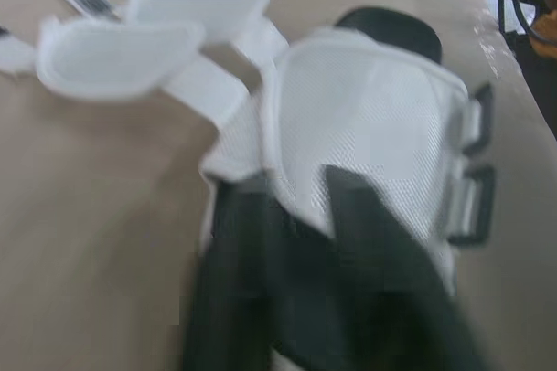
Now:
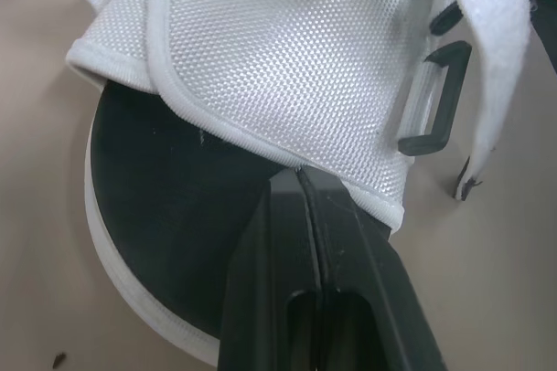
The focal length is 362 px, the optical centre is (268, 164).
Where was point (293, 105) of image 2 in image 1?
hidden
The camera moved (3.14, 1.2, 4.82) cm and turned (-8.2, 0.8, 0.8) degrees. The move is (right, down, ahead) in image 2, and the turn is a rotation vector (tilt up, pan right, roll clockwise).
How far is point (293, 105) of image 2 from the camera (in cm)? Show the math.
Match in image 1: hidden, so can't triangulate
Depth ≈ 10.0 cm
